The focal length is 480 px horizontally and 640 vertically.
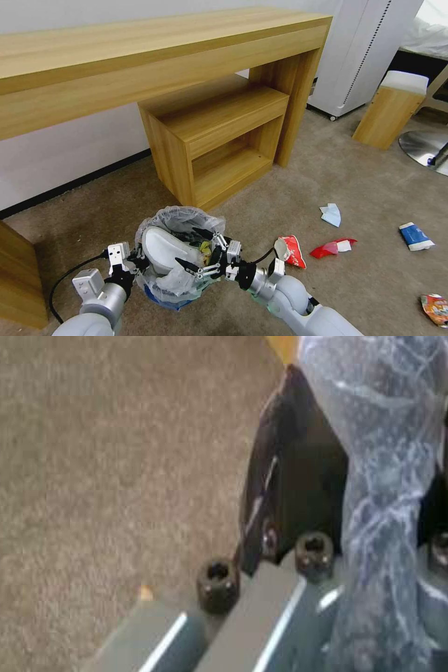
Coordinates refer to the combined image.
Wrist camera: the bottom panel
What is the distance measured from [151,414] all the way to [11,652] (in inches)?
8.39

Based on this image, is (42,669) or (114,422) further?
(114,422)

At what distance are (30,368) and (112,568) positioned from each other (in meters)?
0.19

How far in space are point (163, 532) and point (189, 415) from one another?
4.41 inches

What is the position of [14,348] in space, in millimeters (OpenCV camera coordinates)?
(-217, -124, 537)

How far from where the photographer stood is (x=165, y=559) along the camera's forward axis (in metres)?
0.47

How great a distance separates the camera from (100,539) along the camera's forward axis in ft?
1.53

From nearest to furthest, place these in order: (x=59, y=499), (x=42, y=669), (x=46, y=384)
(x=42, y=669) < (x=59, y=499) < (x=46, y=384)

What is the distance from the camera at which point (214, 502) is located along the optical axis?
0.50 meters

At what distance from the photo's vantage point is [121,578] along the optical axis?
0.46 meters

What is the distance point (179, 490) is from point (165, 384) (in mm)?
105

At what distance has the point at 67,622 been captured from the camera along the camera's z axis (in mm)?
434

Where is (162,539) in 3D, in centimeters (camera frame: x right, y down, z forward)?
(-5.6, 2.4, 47.6)

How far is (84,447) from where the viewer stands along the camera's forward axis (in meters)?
0.50

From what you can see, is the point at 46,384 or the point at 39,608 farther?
the point at 46,384

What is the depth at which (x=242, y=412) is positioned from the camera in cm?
55.6

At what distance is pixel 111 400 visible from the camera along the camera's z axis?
1.738ft

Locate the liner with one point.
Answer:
(381,375)
